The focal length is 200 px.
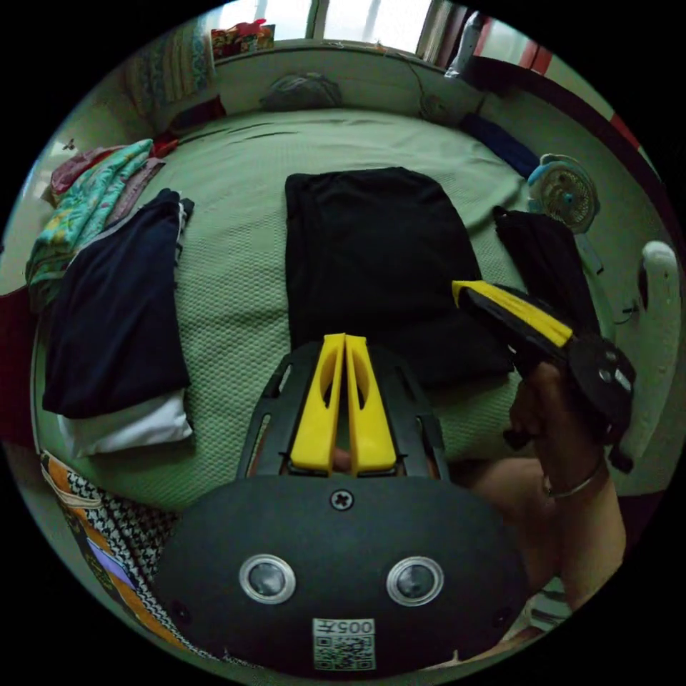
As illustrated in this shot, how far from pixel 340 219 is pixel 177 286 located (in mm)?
291

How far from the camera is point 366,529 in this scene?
0.135ft

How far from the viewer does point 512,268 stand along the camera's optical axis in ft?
1.120

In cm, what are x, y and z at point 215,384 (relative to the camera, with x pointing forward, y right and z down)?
(23.5, -17.6, 4.8)

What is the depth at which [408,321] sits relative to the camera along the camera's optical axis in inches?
10.93

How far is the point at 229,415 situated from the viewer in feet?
0.756

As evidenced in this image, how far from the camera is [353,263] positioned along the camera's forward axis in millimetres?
280

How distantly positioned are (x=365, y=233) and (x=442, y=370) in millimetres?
243

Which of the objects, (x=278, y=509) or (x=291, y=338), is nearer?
(x=278, y=509)

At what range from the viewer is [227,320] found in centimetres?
25.0

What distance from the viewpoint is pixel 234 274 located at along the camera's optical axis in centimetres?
26.4

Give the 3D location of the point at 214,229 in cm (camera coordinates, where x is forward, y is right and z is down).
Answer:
(28.0, -24.1, -21.7)

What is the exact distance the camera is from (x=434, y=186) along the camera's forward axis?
33.3cm

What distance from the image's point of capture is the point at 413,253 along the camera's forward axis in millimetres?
295

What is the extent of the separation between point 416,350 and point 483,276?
230 millimetres

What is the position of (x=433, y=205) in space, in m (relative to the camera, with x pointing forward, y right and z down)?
(0.326, 0.179, -0.294)

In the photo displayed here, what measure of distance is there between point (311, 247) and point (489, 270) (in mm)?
350

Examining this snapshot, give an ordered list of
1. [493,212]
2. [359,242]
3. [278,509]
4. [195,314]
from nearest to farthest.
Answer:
[278,509] → [195,314] → [359,242] → [493,212]

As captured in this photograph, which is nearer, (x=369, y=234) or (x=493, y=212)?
(x=369, y=234)

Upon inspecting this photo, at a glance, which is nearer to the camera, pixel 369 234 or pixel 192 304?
pixel 192 304

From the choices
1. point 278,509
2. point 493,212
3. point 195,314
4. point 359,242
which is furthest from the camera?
point 493,212

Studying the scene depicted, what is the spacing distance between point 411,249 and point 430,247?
0.127 ft

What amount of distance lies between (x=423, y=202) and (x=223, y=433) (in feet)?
1.738
